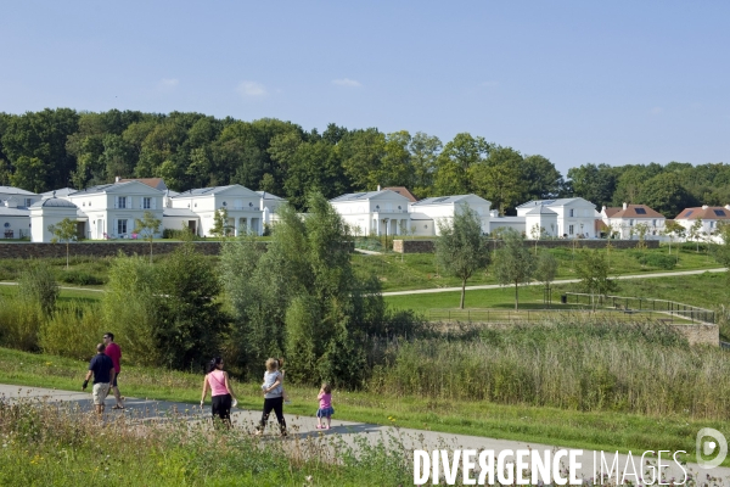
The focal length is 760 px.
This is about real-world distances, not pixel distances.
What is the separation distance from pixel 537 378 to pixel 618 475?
9.54 meters

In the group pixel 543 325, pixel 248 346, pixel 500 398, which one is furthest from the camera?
pixel 543 325

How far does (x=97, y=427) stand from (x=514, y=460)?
562 centimetres

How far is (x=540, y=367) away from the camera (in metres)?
19.1

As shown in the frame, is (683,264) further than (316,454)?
Yes

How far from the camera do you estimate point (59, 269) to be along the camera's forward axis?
39.8 meters

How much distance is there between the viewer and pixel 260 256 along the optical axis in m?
24.8

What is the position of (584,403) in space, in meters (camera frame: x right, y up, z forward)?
(5.16, -3.76, 17.75)

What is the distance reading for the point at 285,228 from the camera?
2373cm

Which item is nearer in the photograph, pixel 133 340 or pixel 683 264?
pixel 133 340

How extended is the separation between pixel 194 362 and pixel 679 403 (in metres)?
13.0

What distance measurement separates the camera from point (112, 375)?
13227 mm

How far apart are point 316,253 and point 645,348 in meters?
10.1

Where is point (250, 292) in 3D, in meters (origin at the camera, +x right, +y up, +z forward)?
(-3.52, -1.51, 23.14)

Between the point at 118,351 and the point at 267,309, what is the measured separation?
8.46m

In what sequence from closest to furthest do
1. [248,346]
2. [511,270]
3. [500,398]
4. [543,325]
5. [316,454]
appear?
[316,454] < [500,398] < [248,346] < [543,325] < [511,270]

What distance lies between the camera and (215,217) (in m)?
60.9

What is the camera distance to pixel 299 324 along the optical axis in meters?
21.7

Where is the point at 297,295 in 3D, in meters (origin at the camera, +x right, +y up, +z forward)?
(-2.04, -1.56, 22.78)

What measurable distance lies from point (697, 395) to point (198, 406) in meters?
11.0

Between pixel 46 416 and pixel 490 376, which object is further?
pixel 490 376

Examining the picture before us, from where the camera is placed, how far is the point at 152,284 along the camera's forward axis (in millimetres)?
22828

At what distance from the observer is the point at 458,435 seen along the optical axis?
11.8 metres
